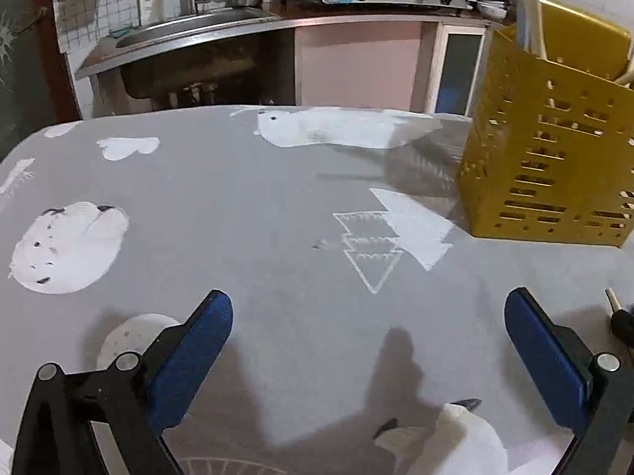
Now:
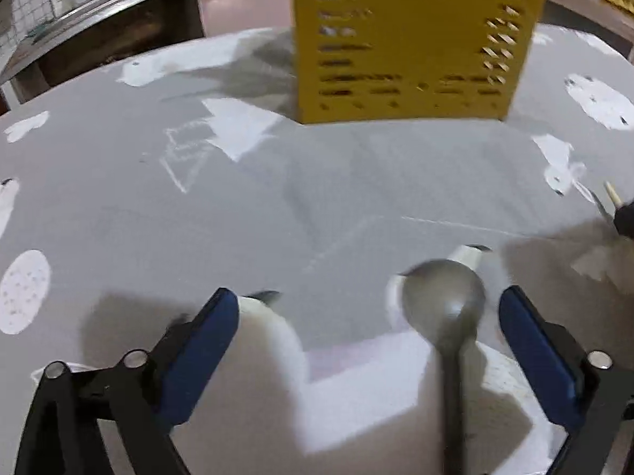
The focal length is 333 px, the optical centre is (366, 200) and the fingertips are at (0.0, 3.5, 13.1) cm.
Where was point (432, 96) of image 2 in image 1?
[579, 226]
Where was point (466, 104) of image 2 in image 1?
[600, 233]
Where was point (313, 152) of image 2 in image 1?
[490, 270]
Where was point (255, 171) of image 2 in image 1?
[447, 283]
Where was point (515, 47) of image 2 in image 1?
out of view
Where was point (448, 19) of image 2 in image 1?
[613, 167]
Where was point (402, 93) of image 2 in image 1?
[560, 222]
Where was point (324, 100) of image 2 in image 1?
[501, 220]
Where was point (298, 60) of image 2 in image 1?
[484, 179]
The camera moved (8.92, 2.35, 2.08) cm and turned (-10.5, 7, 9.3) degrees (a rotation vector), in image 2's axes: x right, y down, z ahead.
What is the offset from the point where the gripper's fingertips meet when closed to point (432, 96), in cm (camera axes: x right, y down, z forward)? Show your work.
Same point in image 1: (579, 226)
Lens distortion: too large to triangulate
Estimated depth ≈ 20.8 cm
Right of the camera ≈ 4.3 cm
Down from the camera ≈ -6.8 cm
Offset = (right, down, depth) − fingertips = (4.3, -6.8, 20.8) − (0.0, 3.5, 13.1) = (4.3, -10.3, 7.7) cm
If I closed now, would that point be between the fingertips? no
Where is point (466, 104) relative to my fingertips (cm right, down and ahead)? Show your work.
Same point in image 1: (600, 233)
Lens distortion: too large to triangulate
Estimated depth ≈ 21.7 cm
Right of the camera ≈ 6.9 cm
Down from the camera ≈ -6.7 cm
Offset = (right, down, depth) − fingertips = (6.9, -6.7, 21.7) − (0.0, 3.5, 13.1) = (6.9, -10.2, 8.6) cm
If I closed now, would that point be between the fingertips? no
